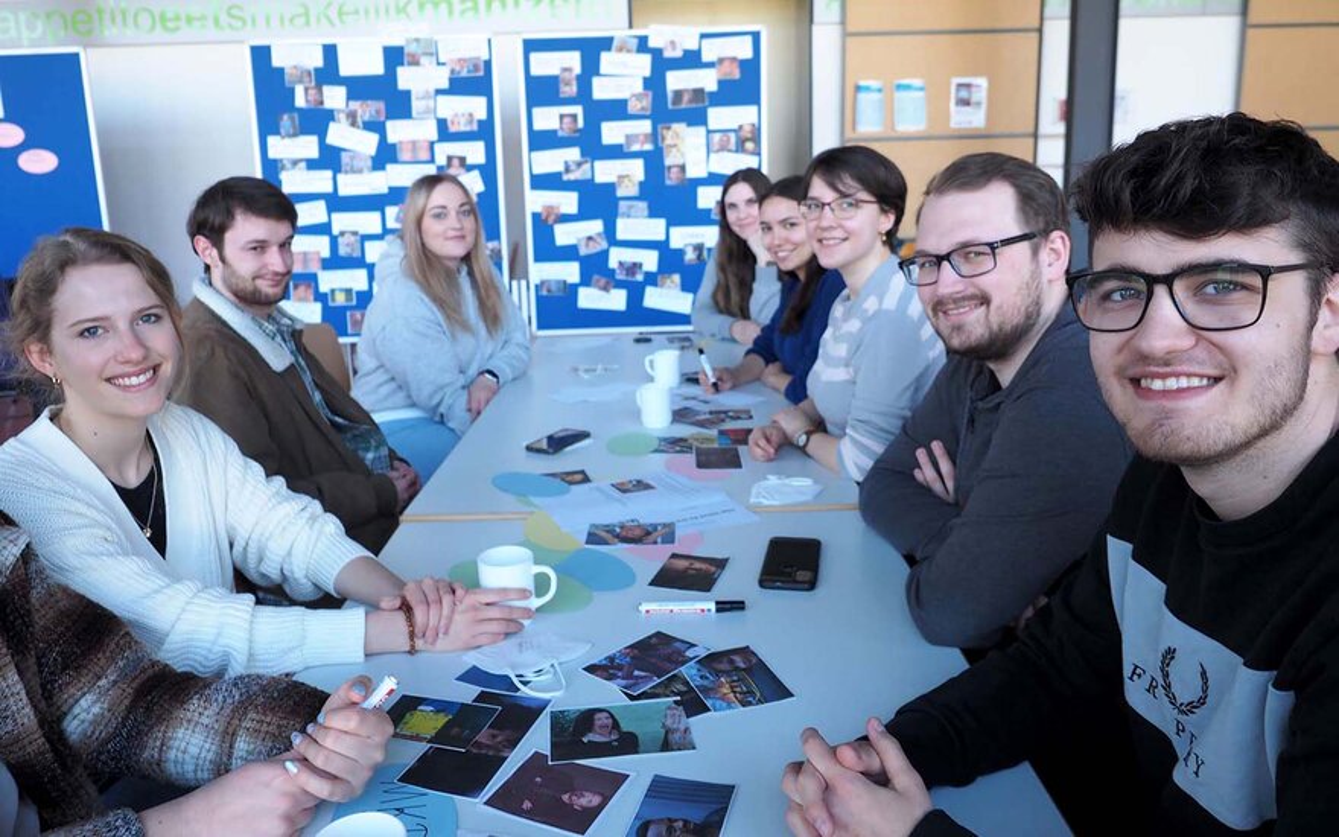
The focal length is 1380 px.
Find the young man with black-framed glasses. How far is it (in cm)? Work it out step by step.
Position in the image: (994, 410)
Endpoints: (985, 647), (1003, 154)
Size in pixels = sqrt((1003 - 985)**2 + (647 - 154)**2) = 493 px
Real size ~ 75.3 cm
Distance = focal length * real size / size in pixels = 1380 * 75.3 / 493 = 210.8 cm
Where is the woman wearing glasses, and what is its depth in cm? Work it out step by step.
Position in the image: (858, 323)
Endpoints: (849, 475), (868, 149)
Size in pixels = sqrt((868 - 849)**2 + (475 - 149)**2) = 327 px
Real size ~ 65.8 cm
Distance = focal length * real size / size in pixels = 1380 * 65.8 / 327 = 277.7 cm
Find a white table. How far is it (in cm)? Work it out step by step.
Position in the image: (601, 420)
Endpoints: (452, 451), (851, 481)
Size in pixels = sqrt((851 - 452)**2 + (481 - 451)**2) = 400 px
Real size ~ 83.4 cm
Distance = focal length * real size / size in pixels = 1380 * 83.4 / 400 = 287.7 cm
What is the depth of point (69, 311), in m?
2.031
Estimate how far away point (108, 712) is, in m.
1.708
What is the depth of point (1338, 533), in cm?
140.8
